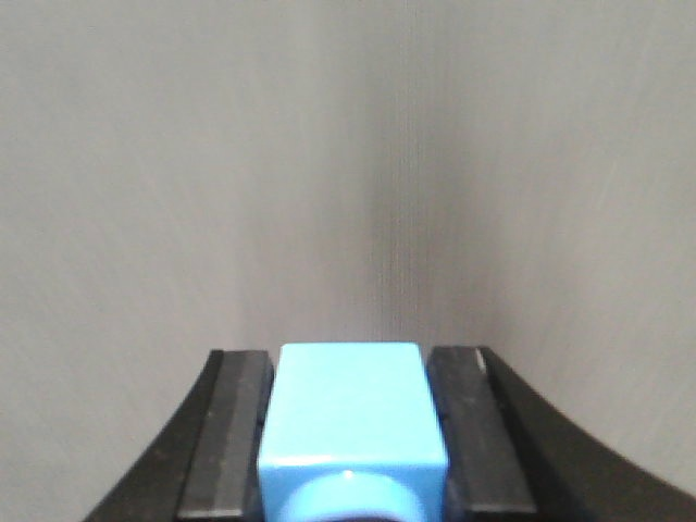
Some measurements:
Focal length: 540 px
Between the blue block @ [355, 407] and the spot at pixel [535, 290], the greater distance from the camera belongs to the spot at pixel [535, 290].
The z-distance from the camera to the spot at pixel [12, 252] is 0.310 meters.
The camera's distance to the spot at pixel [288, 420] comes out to 0.086 meters.
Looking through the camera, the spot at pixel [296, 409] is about 0.088 meters away.
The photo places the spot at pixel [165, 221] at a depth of 0.305 meters.
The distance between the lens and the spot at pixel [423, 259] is 0.284 meters.
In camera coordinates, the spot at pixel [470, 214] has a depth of 0.287 meters.
